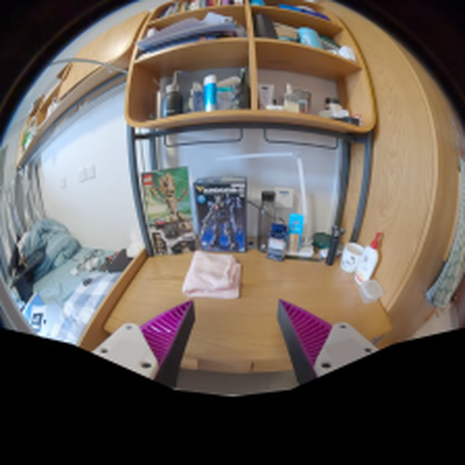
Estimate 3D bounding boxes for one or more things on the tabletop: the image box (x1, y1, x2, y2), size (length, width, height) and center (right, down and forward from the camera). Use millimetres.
1. pink folded towel: [183, 251, 241, 299], [176, 172, 58], [-61, 145, 615] mm

